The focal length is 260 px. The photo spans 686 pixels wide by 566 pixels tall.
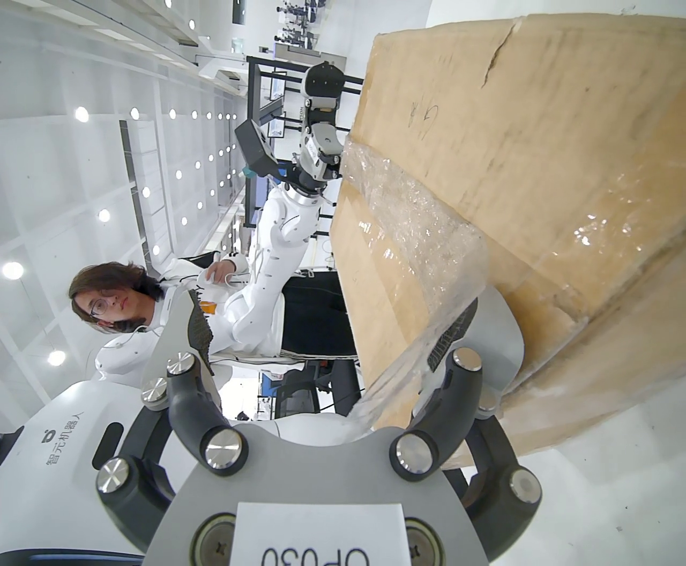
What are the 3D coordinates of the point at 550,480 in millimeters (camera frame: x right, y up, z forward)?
(198, -181, 203)

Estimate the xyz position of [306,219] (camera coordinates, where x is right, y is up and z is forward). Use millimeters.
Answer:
(-43, 100, 454)

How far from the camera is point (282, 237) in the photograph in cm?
49.8

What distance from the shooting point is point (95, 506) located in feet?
0.92

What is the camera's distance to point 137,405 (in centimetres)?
40.5

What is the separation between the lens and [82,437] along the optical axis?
32.5 cm

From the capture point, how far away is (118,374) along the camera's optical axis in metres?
0.48

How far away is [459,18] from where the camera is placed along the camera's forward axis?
34.4cm

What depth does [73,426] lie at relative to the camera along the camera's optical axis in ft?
1.09

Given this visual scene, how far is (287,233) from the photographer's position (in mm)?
476

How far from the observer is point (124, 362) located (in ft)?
1.60

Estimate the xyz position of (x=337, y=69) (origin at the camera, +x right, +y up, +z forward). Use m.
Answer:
(0.010, 0.261, 0.310)
